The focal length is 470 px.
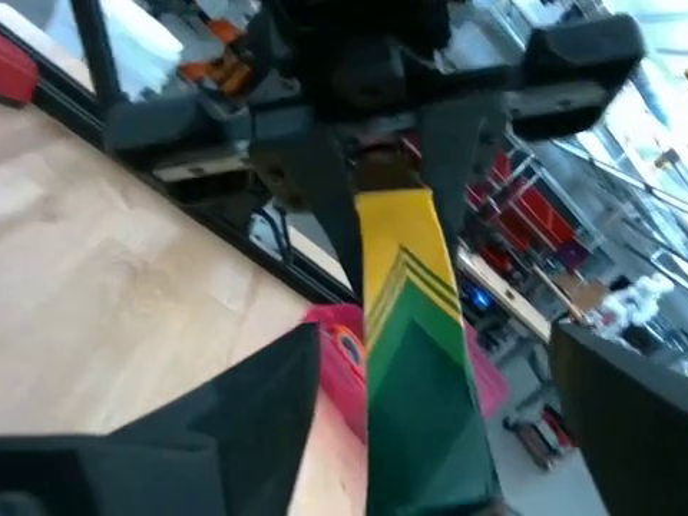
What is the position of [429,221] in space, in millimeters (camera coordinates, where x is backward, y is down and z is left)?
(-144, -11, -27)

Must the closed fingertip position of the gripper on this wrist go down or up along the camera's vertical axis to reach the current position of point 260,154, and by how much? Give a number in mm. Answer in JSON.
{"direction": "up", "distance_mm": 53}

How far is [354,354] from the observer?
1.761ft

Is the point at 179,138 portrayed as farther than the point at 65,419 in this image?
No

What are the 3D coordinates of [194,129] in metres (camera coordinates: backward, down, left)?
(-0.160, -0.043, 0.049)

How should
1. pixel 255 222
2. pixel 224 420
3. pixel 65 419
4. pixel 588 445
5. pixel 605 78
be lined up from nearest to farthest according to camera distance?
pixel 224 420 → pixel 588 445 → pixel 605 78 → pixel 65 419 → pixel 255 222

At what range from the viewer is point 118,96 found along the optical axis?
51.0 cm

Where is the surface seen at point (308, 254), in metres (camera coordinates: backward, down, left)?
(-0.690, -0.005, 0.050)

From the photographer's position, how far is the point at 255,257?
1.920 feet

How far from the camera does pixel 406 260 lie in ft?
0.44

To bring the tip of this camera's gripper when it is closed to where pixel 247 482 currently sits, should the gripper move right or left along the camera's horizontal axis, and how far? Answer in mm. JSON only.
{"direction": "left", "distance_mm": 35}

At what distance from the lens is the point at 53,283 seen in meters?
0.35

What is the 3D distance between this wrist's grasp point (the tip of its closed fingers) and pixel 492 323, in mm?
3911

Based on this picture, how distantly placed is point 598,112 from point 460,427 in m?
0.15

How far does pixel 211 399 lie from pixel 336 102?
12.2 cm

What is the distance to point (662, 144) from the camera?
4.30m

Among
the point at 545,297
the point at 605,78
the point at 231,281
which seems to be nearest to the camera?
the point at 605,78

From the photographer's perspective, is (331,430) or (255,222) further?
(255,222)

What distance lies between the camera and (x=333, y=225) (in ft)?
0.52

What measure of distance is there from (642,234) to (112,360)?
5581 millimetres

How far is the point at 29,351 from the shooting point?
11.75 inches

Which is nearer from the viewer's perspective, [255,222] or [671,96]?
[255,222]

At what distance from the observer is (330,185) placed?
0.16 m

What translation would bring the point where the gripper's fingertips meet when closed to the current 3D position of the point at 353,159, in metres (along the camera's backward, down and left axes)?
(-0.065, -0.055, 0.017)

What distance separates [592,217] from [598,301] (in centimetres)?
183.5

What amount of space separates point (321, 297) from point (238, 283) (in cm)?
12.9

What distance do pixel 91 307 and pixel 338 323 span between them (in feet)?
0.88
